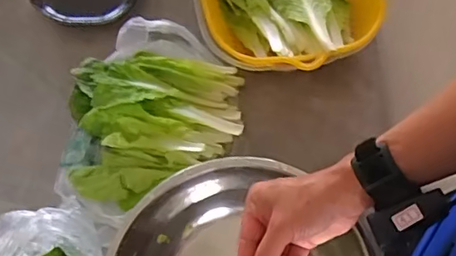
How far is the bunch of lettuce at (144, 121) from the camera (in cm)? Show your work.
Edge pixels: (71, 114), (242, 116)
True span: about 21.4 cm
Span in pixels = sqrt((242 - 71)^2 + (116 - 114)^2) = 171 px
Focal length: about 530 px
Distance from the camera = focal length * true span / span in pixels = 530 * 21.4 / 171 = 66.3 cm
